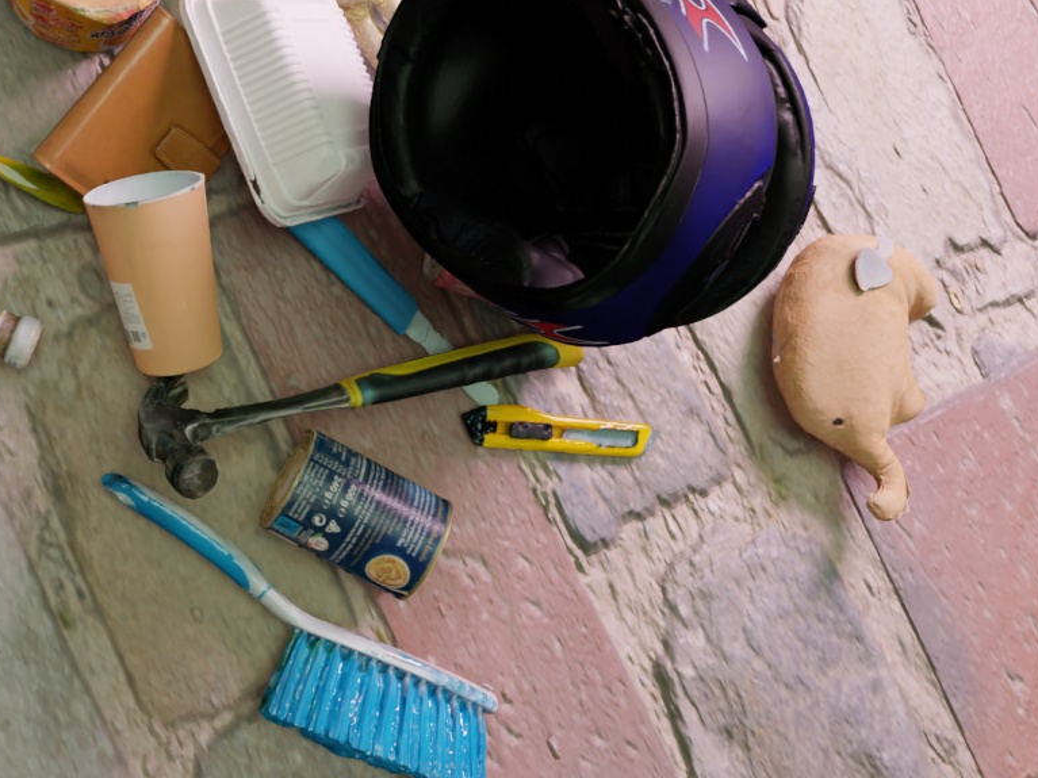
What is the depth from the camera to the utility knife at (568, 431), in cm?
92.7
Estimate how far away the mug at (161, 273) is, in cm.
81.6
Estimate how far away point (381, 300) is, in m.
0.898
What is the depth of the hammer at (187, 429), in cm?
84.9
